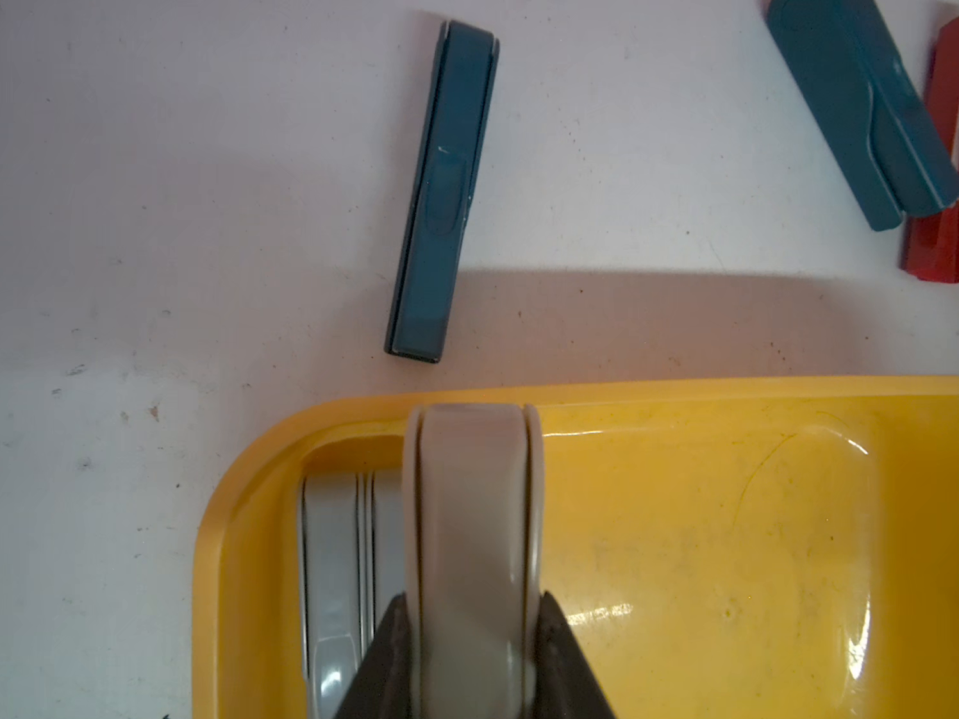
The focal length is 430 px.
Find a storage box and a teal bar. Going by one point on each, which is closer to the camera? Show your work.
Storage box: pixel (715, 532), depth ≈ 23.9 cm
Teal bar: pixel (440, 193), depth ≈ 17.9 cm
Comparison: 17.9 < 23.9
Answer: teal bar
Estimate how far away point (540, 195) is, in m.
0.219
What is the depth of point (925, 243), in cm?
25.4
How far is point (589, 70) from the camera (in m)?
0.223
